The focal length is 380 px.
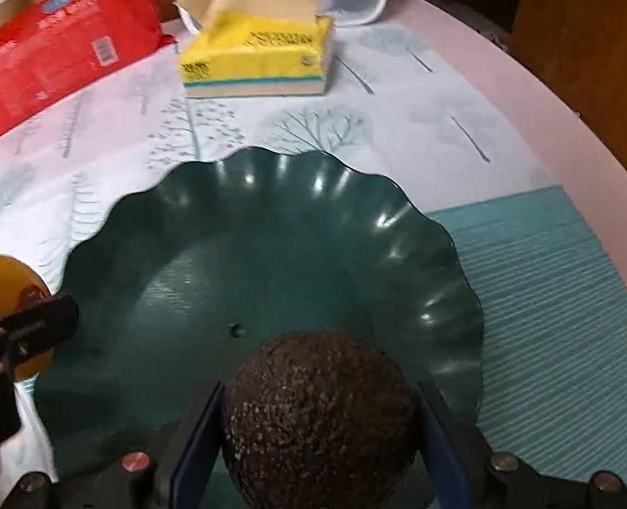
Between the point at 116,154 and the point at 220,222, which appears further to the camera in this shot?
the point at 116,154

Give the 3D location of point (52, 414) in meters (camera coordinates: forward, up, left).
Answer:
(0.149, -0.080, 0.138)

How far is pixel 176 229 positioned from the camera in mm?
226

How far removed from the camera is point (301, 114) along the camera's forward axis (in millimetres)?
303

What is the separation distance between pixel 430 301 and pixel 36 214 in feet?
1.047

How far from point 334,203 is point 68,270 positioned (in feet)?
0.558

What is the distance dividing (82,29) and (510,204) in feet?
1.576

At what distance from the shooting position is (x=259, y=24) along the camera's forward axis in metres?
0.287

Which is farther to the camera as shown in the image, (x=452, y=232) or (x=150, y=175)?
(x=150, y=175)

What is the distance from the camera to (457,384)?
0.152 meters

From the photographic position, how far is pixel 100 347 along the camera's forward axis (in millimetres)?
185

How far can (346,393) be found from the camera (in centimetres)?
8.7

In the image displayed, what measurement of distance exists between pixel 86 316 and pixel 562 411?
27.7 centimetres

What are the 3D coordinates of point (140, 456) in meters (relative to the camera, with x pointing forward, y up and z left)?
(0.070, -0.045, 0.040)

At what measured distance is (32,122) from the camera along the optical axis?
36.4 centimetres

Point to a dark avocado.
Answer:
[318, 435]

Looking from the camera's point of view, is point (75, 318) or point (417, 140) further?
point (417, 140)

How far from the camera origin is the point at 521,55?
1612mm
